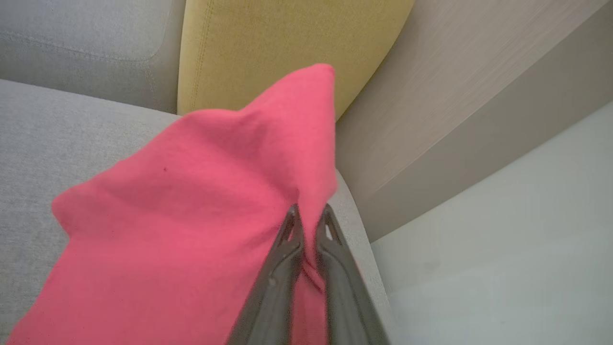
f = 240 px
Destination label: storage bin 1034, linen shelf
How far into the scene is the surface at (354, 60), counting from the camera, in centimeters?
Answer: 38.0 centimeters
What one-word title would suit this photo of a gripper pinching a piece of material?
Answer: Cloth
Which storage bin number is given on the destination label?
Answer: The label gives storage bin 1034.
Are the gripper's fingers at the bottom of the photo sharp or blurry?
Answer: Blurry
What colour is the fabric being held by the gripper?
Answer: The fabric is a bright pinkish red.
